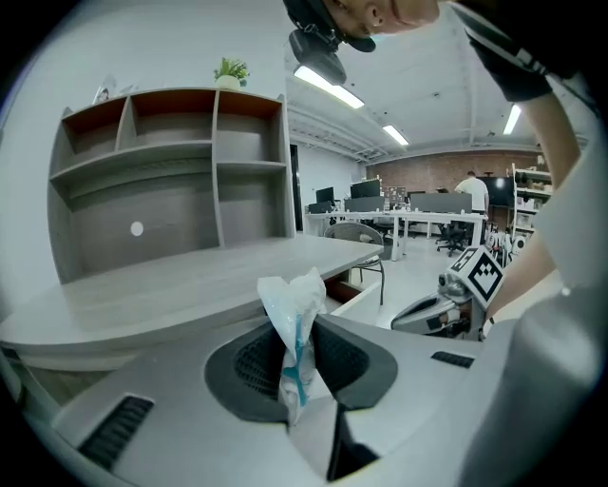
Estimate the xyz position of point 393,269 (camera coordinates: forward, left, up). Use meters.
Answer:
(1.802, -1.281, -0.387)

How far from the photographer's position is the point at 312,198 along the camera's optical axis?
155.67 inches

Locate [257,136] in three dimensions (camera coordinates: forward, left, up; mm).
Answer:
(524, 194, 459)

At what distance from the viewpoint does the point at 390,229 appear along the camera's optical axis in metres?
2.895

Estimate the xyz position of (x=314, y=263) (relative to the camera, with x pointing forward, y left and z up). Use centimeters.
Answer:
(25.0, -2.1, -3.9)

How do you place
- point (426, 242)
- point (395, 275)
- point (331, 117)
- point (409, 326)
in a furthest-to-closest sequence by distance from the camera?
point (426, 242) > point (331, 117) > point (395, 275) > point (409, 326)

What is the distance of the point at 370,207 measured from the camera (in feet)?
7.533

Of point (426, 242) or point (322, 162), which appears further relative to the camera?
point (322, 162)

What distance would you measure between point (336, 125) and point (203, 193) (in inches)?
146.12

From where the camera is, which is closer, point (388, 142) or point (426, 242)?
point (426, 242)

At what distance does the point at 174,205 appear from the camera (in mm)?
398

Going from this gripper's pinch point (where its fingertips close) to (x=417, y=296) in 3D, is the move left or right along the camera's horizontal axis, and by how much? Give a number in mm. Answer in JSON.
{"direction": "right", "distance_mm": 1154}

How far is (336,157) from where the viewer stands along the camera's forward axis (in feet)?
14.051

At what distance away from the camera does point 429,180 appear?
3504 mm

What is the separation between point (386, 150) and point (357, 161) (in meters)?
1.127

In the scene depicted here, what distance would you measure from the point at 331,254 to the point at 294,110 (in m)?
3.202

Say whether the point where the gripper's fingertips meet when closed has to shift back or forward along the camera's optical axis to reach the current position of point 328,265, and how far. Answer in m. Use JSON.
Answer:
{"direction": "forward", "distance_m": 0.128}

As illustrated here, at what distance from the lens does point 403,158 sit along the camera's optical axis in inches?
156.66

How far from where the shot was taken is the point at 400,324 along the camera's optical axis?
0.174 metres

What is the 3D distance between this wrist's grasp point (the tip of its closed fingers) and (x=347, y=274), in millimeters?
234

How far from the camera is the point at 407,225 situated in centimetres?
221.4

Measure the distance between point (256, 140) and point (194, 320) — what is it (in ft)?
2.188

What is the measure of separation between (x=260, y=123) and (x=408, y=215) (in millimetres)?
2105

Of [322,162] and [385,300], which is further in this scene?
[322,162]

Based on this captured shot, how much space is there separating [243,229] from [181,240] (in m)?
0.239

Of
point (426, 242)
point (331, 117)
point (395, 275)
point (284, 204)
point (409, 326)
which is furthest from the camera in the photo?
point (426, 242)

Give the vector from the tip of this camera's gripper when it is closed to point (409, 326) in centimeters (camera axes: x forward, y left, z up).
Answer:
(5.4, -15.0, -7.2)
